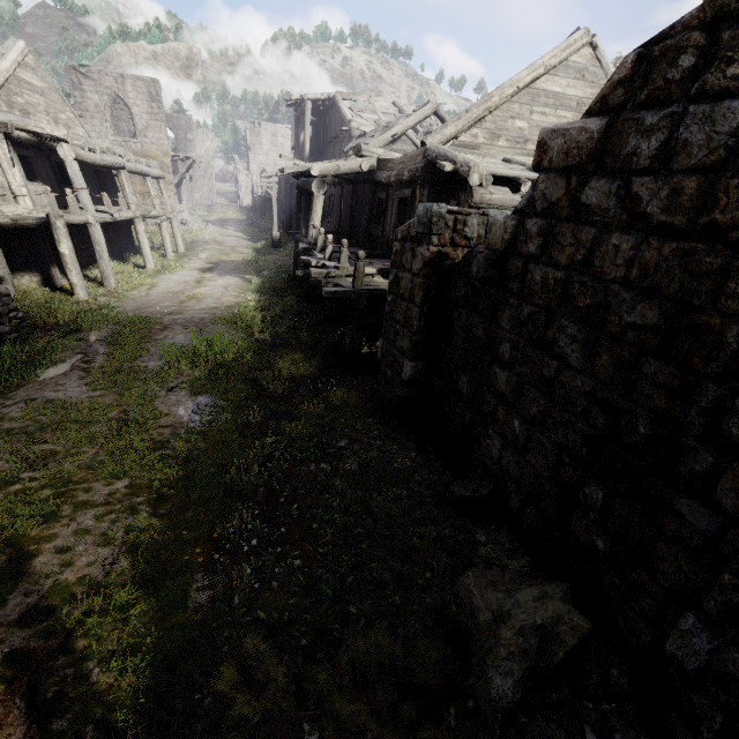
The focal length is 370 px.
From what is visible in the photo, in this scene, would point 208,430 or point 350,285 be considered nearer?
point 208,430

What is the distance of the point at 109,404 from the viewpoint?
632 cm

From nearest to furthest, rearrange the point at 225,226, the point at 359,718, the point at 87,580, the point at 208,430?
the point at 359,718
the point at 87,580
the point at 208,430
the point at 225,226

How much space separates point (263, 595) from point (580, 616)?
2.87 meters

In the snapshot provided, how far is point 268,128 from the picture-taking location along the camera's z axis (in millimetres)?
52562

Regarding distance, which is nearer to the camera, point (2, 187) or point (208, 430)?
point (208, 430)

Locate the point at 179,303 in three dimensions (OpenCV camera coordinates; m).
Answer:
(-6.51, -2.28, 12.66)

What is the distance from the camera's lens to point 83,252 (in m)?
17.1

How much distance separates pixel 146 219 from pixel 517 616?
2396 centimetres

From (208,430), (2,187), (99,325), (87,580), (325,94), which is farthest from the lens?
(325,94)

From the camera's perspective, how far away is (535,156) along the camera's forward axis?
3.70 m

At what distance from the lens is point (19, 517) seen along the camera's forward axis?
404cm

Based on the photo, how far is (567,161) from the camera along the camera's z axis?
3373mm

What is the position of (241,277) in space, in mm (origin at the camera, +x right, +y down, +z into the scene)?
(-6102, -4390, 17672)

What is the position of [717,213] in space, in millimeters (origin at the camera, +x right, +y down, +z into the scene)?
(2260, -1016, 2398)

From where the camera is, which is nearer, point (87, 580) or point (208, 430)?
point (87, 580)

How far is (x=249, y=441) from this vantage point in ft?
19.3

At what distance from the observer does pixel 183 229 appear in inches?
1399

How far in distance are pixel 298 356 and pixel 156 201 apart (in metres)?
19.5

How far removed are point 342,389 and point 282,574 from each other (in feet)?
13.6

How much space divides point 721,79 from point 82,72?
39152 millimetres

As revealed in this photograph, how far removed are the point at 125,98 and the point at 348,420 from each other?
35687 millimetres

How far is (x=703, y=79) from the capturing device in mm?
2416
